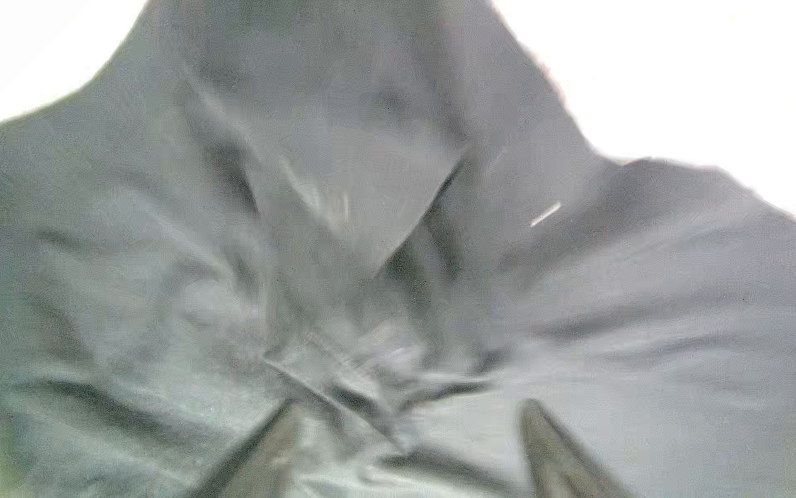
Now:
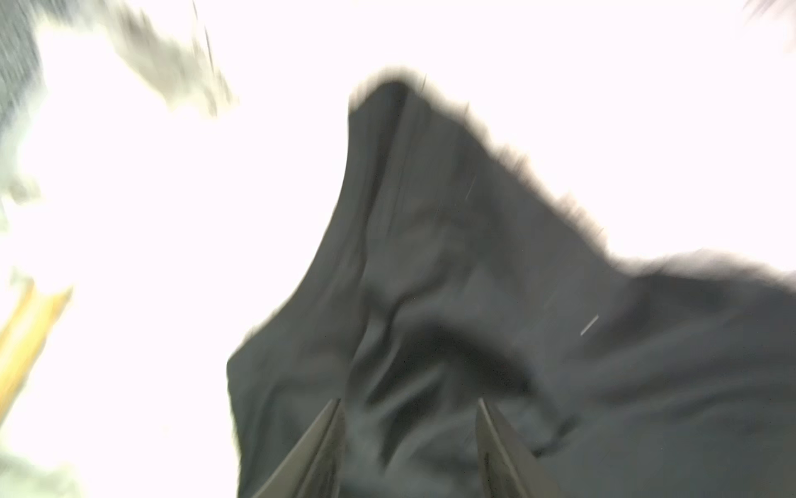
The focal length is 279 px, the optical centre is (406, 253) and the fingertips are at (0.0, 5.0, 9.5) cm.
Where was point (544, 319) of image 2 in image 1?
[487, 195]
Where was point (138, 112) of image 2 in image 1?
out of view
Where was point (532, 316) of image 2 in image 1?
[471, 188]
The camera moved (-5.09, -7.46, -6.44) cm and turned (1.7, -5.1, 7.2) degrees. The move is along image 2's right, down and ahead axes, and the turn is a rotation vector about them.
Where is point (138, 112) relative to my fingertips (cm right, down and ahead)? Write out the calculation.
Same point in image 1: out of view, so can't triangulate
Depth by eye ≈ 18.2 cm
Right of the camera ≈ -17.6 cm
Down from the camera ≈ -8.6 cm
Offset = (right, down, depth) - fingertips = (-17.6, -8.6, 18.2) - (0.0, 5.0, 9.5) = (-17.6, -13.6, 8.7) cm
Between the fingers? no
